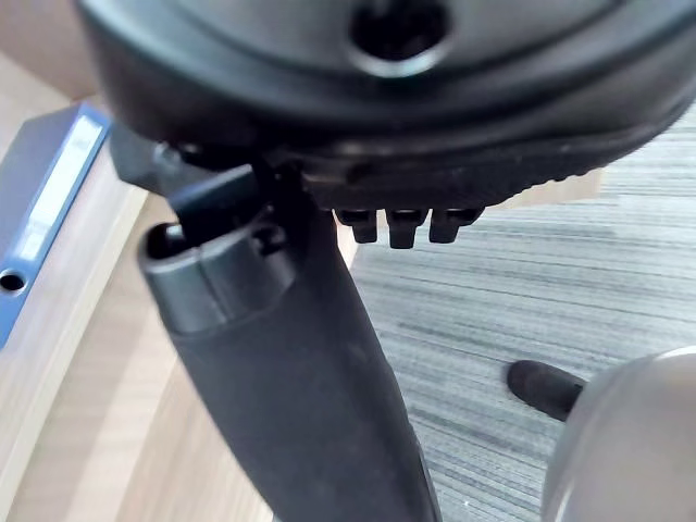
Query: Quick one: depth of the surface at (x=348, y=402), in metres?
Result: roughly 0.071 metres
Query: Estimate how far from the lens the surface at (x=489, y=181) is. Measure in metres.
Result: roughly 0.065 metres
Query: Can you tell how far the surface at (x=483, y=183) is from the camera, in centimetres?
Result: roughly 6.5 centimetres
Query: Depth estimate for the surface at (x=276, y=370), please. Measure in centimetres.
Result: roughly 6.5 centimetres
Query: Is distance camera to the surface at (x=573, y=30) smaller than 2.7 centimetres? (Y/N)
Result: N
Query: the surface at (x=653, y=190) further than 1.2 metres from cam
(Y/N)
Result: N
